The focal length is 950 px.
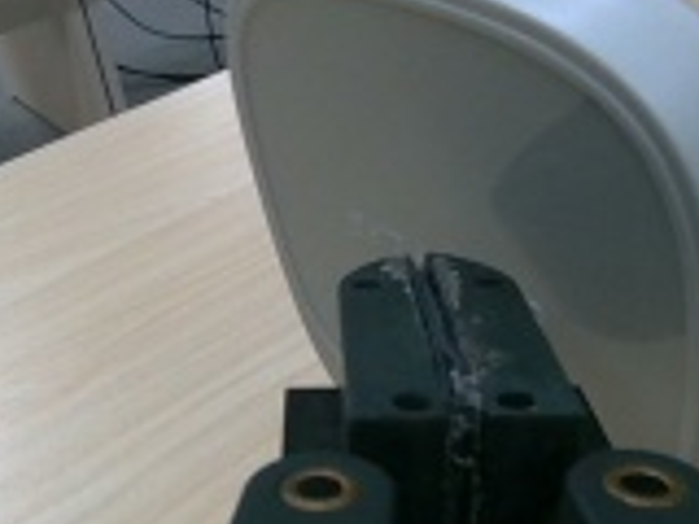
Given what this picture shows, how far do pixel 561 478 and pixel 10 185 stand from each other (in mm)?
416

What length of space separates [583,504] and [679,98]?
0.033 metres

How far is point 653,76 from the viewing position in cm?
7.7

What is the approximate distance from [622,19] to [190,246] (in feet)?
1.052

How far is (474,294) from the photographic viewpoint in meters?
0.093

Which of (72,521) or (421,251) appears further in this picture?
(72,521)

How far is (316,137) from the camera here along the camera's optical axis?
100 mm

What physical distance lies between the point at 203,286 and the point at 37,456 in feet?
0.309

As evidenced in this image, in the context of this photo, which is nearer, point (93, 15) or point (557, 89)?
point (557, 89)

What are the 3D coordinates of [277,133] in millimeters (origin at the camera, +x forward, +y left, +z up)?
(108, 8, 15)

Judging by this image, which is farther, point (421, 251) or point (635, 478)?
point (421, 251)

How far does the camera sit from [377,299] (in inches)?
3.83

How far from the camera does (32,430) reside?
0.307 meters

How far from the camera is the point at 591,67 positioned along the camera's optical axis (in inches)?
3.09

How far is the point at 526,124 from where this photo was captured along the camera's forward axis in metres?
0.090

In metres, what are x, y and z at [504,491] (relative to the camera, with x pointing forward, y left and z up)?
(0.079, -0.013, -0.019)

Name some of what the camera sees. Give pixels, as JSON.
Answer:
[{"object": "lid", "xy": [513, 155]}]

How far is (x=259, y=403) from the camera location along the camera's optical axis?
0.305m
